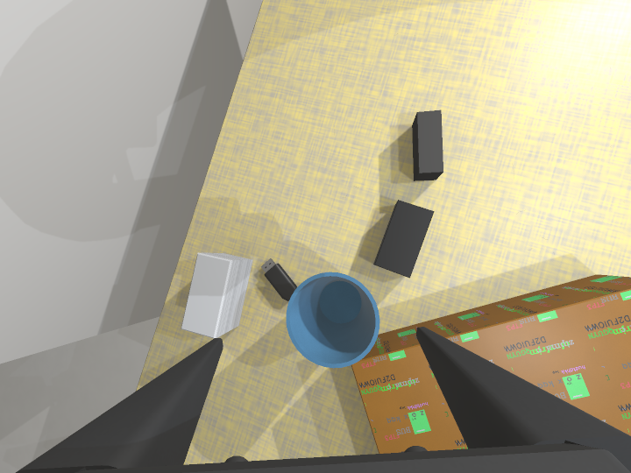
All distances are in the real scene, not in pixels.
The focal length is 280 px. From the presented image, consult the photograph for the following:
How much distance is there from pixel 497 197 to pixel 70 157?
637 millimetres

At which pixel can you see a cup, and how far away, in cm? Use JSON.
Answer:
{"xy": [332, 320], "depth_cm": 28.7}

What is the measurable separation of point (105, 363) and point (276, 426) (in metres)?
1.095

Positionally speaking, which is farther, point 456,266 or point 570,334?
point 456,266

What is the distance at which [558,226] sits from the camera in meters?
0.262

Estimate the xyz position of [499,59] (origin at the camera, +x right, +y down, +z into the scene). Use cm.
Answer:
(18.5, -17.8, 28.1)

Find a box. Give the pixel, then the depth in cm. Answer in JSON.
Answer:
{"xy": [519, 337], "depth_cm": 20.8}

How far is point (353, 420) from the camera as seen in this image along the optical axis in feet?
0.920

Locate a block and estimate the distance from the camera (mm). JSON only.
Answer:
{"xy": [403, 238], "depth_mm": 258}

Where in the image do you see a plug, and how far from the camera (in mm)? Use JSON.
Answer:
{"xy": [279, 279], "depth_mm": 293}

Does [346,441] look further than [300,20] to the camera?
No

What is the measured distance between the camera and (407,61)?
0.972 feet

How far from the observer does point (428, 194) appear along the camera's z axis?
0.283m

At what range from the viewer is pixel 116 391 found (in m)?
1.031

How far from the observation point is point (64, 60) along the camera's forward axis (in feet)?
1.407

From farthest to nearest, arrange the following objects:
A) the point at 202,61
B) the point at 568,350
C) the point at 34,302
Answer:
1. the point at 202,61
2. the point at 34,302
3. the point at 568,350

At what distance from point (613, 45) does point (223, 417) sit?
538 mm

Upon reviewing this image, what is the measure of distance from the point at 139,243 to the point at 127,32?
0.430 meters

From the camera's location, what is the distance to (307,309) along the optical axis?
25.2 cm

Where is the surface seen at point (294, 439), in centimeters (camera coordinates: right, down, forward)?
(-2.2, 20.9, 28.9)

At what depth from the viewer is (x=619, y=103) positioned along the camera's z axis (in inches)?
10.25
